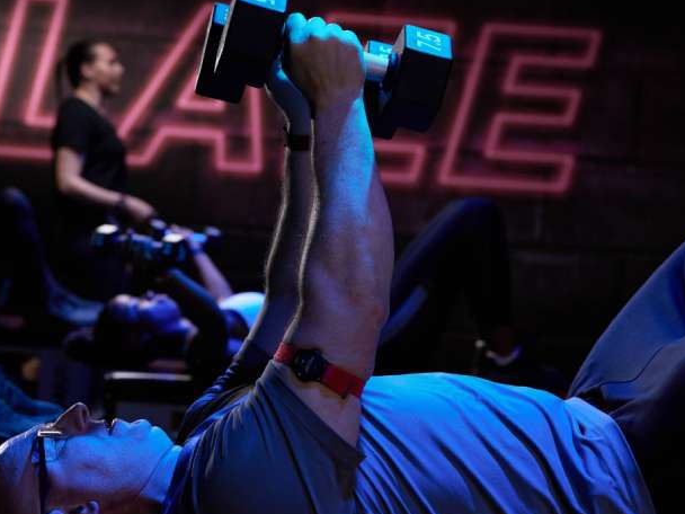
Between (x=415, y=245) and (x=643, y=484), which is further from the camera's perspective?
(x=415, y=245)

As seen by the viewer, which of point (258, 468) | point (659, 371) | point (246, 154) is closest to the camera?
point (258, 468)

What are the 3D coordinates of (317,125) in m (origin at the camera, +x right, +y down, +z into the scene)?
(-0.03, -0.16, 1.13)

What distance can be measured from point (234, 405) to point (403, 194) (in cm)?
333

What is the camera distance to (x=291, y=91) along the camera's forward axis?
1.39 meters

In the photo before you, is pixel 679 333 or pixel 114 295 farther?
pixel 114 295

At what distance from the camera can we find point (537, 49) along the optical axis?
4.60 meters

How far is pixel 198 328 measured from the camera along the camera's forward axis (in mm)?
2570

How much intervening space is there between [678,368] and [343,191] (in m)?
0.55

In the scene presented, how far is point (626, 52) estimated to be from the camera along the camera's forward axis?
15.1 ft

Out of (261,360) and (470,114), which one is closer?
(261,360)

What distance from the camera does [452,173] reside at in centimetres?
460

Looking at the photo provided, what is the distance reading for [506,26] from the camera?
458 centimetres

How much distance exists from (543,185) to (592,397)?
3.22 m

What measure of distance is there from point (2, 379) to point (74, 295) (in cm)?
155

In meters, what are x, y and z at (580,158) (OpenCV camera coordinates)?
(1.14, -0.47, 4.62)

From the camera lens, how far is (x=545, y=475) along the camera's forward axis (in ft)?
4.09

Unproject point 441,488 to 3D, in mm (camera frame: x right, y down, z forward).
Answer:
(123, 289, 1202)

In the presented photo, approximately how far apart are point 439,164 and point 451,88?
36 centimetres

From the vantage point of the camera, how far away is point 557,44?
460 cm

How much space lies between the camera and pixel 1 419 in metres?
1.93

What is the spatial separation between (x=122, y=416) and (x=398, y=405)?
1.69m

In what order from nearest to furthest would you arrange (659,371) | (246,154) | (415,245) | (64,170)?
(659,371) → (415,245) → (64,170) → (246,154)
